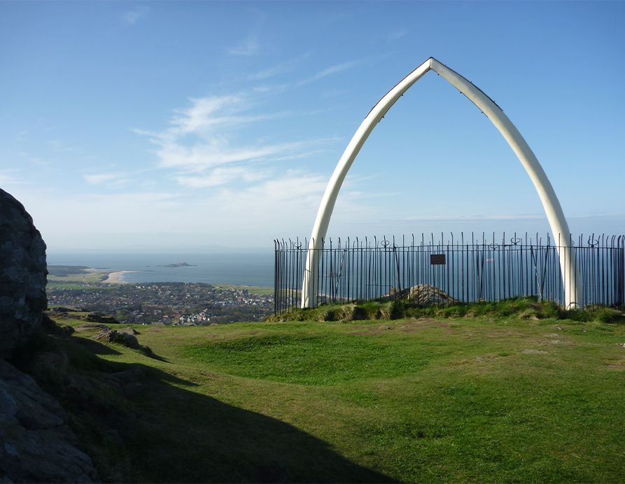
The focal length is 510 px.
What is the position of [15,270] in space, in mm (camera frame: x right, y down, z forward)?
(-3153, 305, 5395)

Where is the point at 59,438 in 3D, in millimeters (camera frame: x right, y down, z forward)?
(-2185, 1701, 4391)

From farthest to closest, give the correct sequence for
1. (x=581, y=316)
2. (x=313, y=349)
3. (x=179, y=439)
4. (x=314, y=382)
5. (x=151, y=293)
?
(x=151, y=293) > (x=581, y=316) > (x=313, y=349) > (x=314, y=382) > (x=179, y=439)

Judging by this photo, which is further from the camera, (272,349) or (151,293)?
(151,293)

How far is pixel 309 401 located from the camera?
7438 millimetres

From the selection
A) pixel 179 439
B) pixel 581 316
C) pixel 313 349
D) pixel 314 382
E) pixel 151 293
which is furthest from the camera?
pixel 151 293

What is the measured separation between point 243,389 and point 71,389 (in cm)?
296

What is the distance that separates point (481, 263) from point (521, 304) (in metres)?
2.20

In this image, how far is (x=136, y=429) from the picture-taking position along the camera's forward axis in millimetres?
5254

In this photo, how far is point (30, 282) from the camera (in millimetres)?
5598

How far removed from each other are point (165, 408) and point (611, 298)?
1723 centimetres

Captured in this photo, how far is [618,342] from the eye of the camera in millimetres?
12102

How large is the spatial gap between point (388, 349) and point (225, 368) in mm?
3865

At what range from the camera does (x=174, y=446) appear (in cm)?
507

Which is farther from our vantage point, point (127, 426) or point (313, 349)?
point (313, 349)

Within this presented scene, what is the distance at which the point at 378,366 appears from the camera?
10.6 meters

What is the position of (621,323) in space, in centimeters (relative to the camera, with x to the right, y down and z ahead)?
(891, 234, 1466)

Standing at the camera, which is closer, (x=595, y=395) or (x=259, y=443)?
(x=259, y=443)

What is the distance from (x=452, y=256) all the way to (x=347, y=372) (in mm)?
8263

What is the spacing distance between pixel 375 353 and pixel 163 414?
661 cm

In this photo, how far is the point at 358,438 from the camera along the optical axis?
6.23 meters

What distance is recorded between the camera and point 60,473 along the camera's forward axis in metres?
3.79

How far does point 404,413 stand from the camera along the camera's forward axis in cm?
721
